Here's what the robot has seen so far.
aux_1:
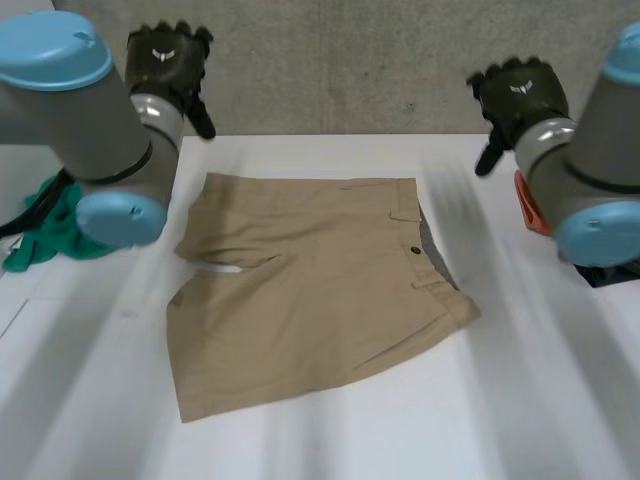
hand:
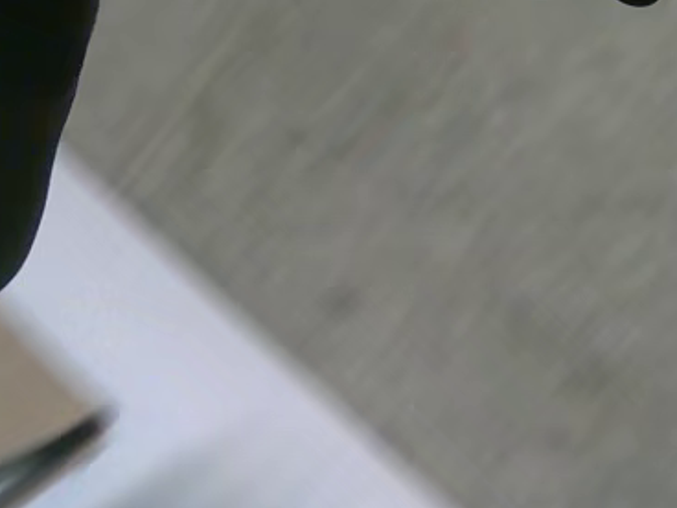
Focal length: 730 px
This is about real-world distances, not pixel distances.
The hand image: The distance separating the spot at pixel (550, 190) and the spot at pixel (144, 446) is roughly 31.0 cm.
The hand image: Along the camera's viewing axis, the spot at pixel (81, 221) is 61.9 cm out.
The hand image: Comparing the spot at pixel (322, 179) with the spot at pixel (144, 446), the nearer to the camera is the spot at pixel (144, 446).
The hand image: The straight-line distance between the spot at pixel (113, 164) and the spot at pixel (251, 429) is 28.8 cm.
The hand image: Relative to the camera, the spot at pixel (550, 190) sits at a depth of 50.0 cm.
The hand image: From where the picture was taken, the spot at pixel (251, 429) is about 48.1 cm away.
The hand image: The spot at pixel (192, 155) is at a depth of 61.6 cm.
